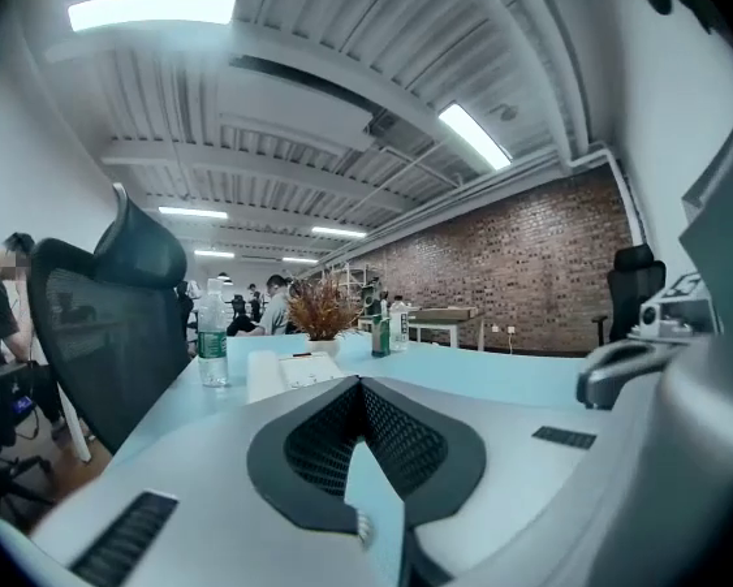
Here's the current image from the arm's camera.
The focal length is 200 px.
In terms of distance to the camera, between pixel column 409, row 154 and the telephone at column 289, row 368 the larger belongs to pixel column 409, row 154.
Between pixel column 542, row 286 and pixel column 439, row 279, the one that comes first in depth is pixel column 542, row 286.
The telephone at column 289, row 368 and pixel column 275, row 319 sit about 1.37 m from each other.
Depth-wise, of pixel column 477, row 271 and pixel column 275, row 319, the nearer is pixel column 275, row 319.
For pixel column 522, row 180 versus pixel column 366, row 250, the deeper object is pixel column 366, row 250.
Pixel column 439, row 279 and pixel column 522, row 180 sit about 2.57 m from each other.
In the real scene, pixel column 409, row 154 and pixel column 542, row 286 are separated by 3.04 m, point to point.
